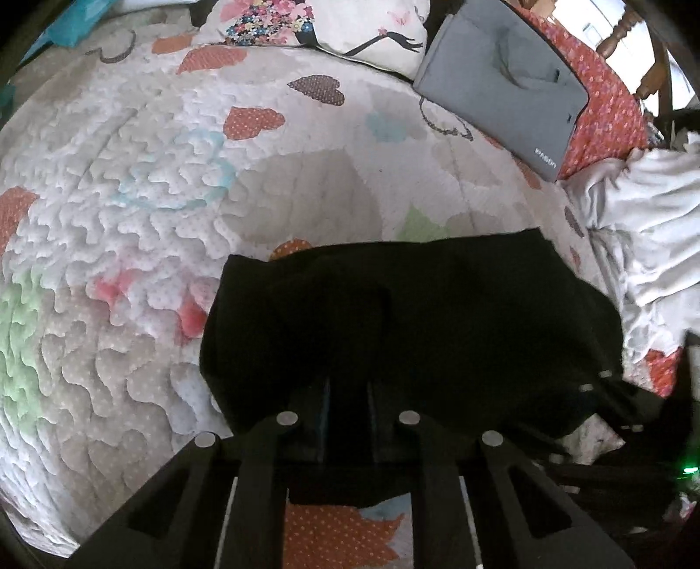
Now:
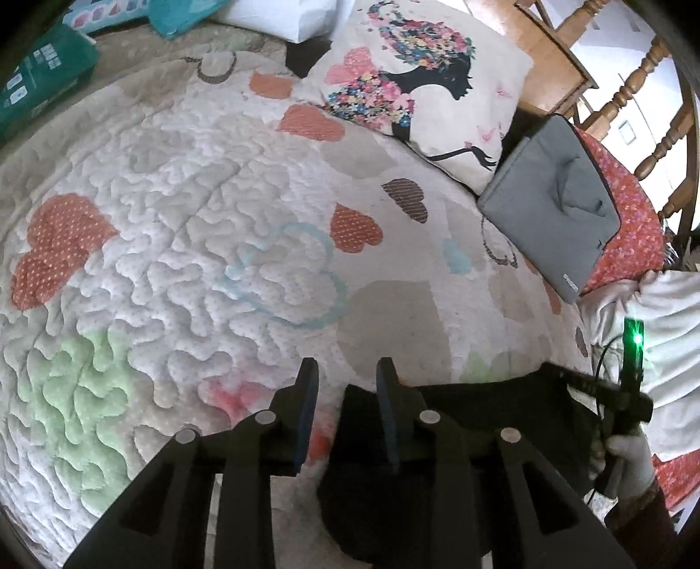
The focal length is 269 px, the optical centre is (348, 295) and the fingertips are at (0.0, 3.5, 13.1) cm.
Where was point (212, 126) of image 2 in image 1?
[114, 92]
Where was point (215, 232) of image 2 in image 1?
[113, 164]
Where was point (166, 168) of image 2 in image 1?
[75, 136]
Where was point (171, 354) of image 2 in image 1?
[68, 265]
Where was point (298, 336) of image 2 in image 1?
[177, 217]
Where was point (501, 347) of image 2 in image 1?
[456, 207]
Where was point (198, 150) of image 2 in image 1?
[102, 113]
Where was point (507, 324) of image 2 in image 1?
[462, 186]
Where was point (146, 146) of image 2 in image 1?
[60, 130]
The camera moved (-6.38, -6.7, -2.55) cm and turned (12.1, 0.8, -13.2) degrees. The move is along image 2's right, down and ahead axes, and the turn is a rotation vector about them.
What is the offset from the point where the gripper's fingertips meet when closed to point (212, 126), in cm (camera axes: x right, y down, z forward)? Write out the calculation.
Same point in image 1: (114, 92)
Lens distortion: too large to triangulate
Estimated depth: about 21.1 cm
Right of the camera: about -14.0 cm
Down from the camera: about -17.4 cm
From the fingertips = (right, down, depth) - fingertips = (-14.0, -17.4, 21.1) - (0.0, 3.5, 13.1) = (-14.0, -20.9, 8.0) cm
Is that point where the fingertips would close? no
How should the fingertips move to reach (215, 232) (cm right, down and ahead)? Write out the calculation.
Same point in image 1: (113, 164)
Lens distortion: too large to triangulate
Estimated depth: about 17.2 cm
Right of the camera: about -9.5 cm
Down from the camera: about -4.5 cm
From the fingertips = (right, down, depth) - fingertips = (-9.5, -4.5, 17.2) - (0.0, 3.5, 13.1) = (-9.5, -8.0, 4.1) cm
Is that point where the fingertips would close? no
